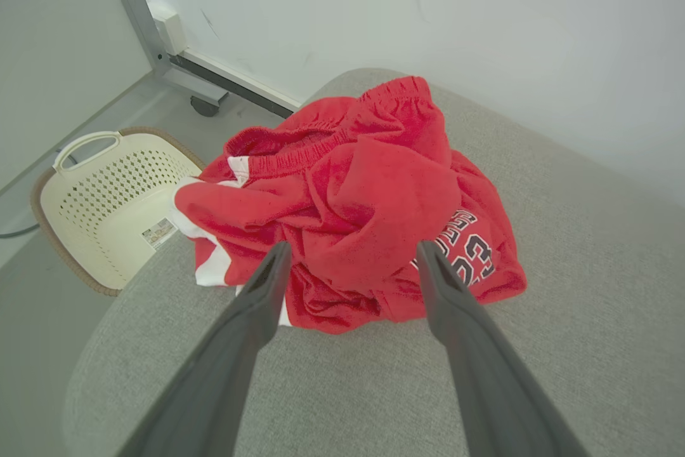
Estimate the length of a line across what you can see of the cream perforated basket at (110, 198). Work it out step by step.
True span ≈ 26.6 cm
Edge pixels: (60, 256), (168, 134)
Apparent span = √((168 - 60)² + (256 - 134)²) = 163 px
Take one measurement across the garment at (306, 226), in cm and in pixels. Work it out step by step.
True span ≈ 25.9 cm
Edge pixels: (194, 256), (488, 179)
Apparent span = √((488 - 194)² + (256 - 179)²) = 304 px
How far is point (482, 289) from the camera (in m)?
0.227
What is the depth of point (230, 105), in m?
0.802
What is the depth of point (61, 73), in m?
0.537
